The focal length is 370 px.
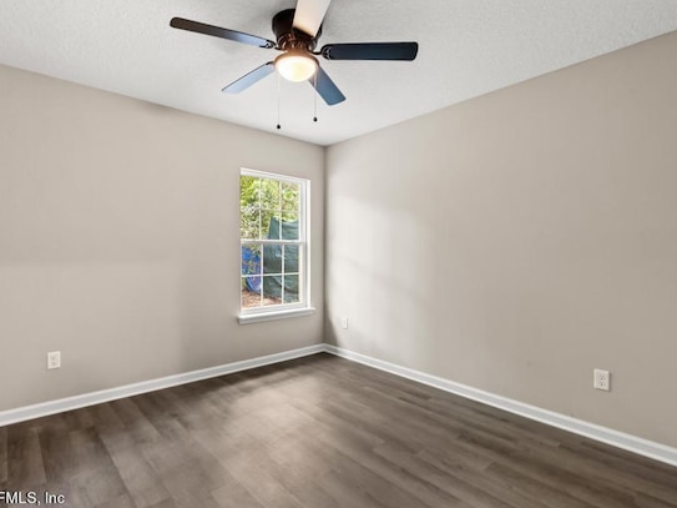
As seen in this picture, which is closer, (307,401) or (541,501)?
(541,501)

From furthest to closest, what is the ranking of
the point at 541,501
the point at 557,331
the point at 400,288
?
the point at 400,288 > the point at 557,331 > the point at 541,501

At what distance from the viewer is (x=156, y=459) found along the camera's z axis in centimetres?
209

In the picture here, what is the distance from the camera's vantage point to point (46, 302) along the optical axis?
2.62 m

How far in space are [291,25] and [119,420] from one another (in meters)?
2.84

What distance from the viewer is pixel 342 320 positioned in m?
4.29

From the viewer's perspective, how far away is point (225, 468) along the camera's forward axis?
2.03 metres

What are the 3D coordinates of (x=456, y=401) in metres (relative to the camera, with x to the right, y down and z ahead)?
(0.97, 1.22, 3.08)

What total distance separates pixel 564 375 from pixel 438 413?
3.02ft

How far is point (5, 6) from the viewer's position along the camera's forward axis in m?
1.89

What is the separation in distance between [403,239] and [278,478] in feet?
7.76

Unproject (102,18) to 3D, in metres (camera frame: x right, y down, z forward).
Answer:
(-1.33, -1.32, 1.99)

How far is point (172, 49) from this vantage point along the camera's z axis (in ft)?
7.61

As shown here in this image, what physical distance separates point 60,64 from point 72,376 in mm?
2279

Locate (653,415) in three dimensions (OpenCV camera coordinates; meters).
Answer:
(1.90, 0.97, 2.31)

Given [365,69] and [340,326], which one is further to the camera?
[340,326]

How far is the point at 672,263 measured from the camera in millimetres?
2275

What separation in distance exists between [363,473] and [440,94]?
2.81 meters

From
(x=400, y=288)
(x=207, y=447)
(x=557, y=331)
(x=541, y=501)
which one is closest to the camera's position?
(x=541, y=501)

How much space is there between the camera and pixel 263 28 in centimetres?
217

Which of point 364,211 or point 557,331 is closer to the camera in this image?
point 557,331

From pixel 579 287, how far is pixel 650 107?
1.18 meters

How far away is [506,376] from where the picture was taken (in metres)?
2.95
